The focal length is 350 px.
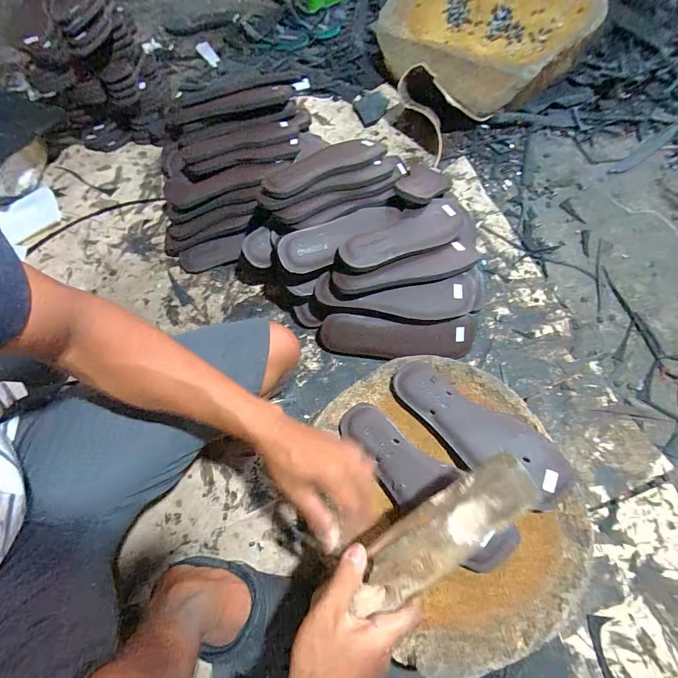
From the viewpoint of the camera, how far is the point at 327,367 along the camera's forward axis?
621 mm

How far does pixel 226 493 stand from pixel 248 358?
22.5 cm

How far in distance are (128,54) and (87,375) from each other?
2.798 ft

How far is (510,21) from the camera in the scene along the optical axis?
906mm

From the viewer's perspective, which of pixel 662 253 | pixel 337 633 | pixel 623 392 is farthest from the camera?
pixel 662 253

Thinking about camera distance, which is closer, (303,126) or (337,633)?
(337,633)

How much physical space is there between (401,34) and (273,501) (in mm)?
1090

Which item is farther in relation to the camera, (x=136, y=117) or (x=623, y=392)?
(x=136, y=117)

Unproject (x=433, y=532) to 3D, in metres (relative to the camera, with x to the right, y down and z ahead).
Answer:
(0.087, 0.179, 0.323)

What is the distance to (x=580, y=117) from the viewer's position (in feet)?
2.788

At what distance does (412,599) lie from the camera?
1.073 feet

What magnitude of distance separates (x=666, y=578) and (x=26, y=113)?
6.097ft

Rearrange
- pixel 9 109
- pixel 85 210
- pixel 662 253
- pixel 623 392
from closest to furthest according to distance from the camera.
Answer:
pixel 623 392 → pixel 662 253 → pixel 85 210 → pixel 9 109

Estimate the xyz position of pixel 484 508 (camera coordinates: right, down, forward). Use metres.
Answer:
(0.133, 0.155, 0.321)

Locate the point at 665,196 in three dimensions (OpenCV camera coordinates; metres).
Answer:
(0.697, -0.304, 0.746)

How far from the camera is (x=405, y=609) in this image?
1.062 feet

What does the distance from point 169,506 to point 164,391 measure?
0.288 m

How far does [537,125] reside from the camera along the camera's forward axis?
2.775 ft

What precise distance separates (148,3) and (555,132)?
1541 millimetres

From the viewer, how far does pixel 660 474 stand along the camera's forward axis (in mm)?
506

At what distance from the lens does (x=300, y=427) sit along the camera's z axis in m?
0.402

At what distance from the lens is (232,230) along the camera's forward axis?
679mm

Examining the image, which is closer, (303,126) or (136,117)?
(303,126)
